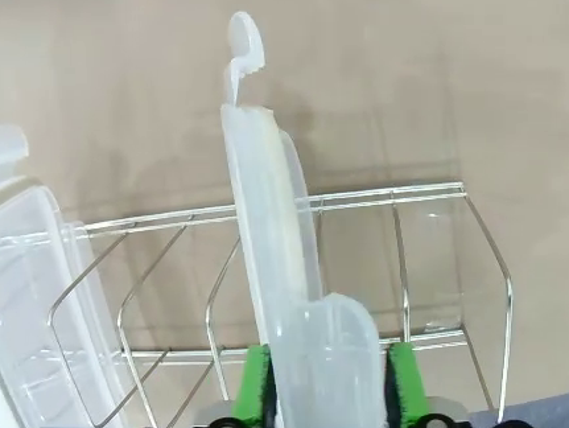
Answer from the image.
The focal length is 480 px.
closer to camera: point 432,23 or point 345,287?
point 432,23

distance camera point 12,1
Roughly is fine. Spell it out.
twenty-five centimetres

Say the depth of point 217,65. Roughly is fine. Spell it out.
twenty-four centimetres

